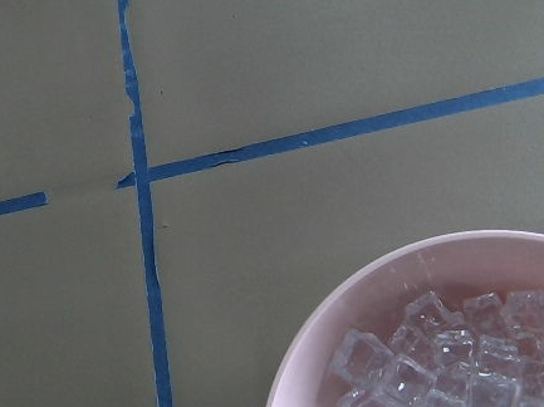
Prompt: Hey, how wide's the ice located at (361, 357)? In centimeters, please.
Response: 2.5cm

